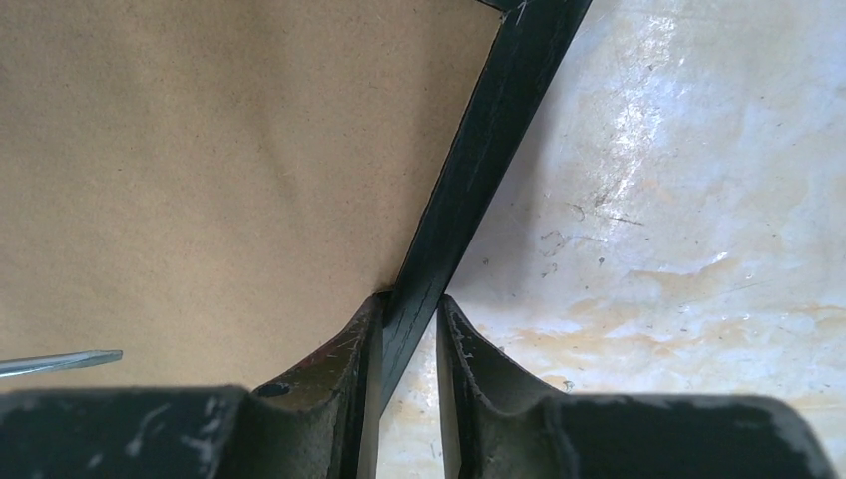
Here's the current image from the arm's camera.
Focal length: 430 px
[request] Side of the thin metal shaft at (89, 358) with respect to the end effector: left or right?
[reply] Left
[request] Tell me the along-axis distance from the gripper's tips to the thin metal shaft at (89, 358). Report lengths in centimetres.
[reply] Around 1.6 centimetres
